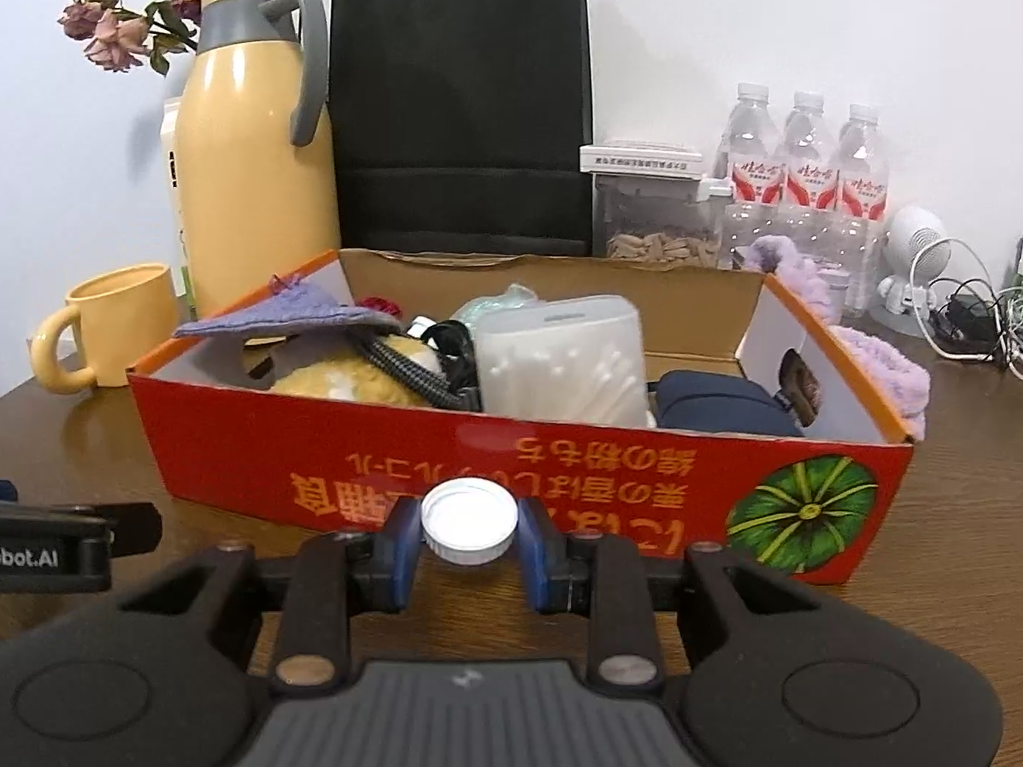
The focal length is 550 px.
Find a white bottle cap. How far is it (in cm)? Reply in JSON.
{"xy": [468, 516], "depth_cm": 12.6}
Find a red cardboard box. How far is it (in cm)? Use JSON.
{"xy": [321, 445], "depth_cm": 19.9}
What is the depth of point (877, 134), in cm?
40.0
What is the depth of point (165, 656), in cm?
5.2
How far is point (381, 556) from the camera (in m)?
0.097
